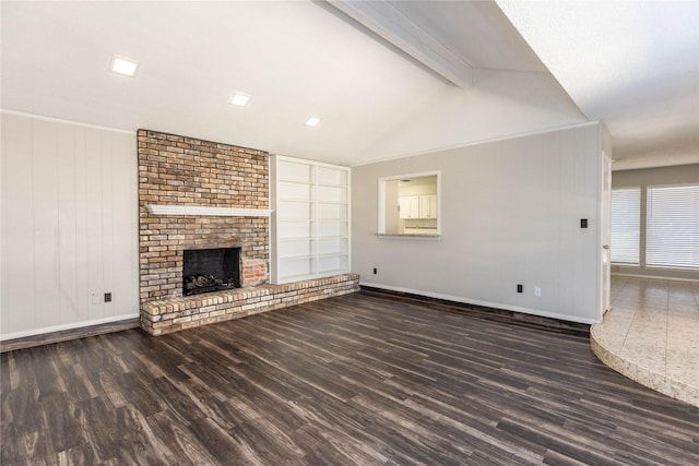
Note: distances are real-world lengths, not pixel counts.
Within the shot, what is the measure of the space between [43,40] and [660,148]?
312 inches

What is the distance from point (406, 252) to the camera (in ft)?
19.7

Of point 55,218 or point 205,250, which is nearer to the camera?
point 55,218

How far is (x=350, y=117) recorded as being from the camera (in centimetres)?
535

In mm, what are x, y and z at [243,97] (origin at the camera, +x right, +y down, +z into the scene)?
(-1343, -1707, 4270)

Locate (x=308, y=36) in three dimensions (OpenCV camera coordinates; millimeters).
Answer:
(-436, -2091, 3602)

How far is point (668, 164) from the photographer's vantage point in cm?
657

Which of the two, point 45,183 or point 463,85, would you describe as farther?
point 463,85

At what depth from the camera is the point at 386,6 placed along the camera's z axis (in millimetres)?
3252

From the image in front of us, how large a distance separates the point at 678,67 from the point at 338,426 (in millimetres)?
3589

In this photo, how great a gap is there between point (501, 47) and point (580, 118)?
1.30 meters

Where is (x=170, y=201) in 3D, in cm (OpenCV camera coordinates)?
(-244, -43, 464)

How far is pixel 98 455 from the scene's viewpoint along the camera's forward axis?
194 centimetres

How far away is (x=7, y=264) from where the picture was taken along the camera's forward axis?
3.56 m

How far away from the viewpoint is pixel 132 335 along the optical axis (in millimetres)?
4059

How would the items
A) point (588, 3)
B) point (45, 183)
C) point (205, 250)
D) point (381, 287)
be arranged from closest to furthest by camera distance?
point (588, 3) < point (45, 183) < point (205, 250) < point (381, 287)

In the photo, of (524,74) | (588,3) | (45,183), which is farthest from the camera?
(524,74)

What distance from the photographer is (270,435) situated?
2.10 metres

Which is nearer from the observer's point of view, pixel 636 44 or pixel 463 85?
pixel 636 44

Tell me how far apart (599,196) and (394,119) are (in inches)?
125

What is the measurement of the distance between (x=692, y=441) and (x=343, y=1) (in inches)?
155

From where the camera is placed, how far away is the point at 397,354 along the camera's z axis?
3.40m

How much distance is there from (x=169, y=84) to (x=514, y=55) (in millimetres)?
3969
